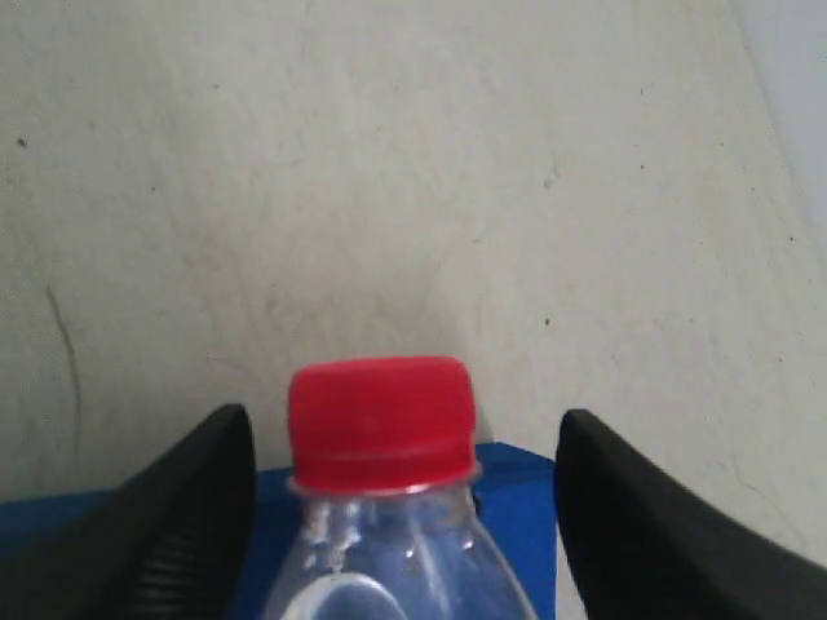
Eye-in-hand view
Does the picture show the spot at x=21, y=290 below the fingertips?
No.
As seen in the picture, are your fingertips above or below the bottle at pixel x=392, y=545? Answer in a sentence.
The fingertips appear above the bottle at pixel x=392, y=545 in the picture.
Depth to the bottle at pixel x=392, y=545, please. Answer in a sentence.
The depth of the bottle at pixel x=392, y=545 is 4 inches.
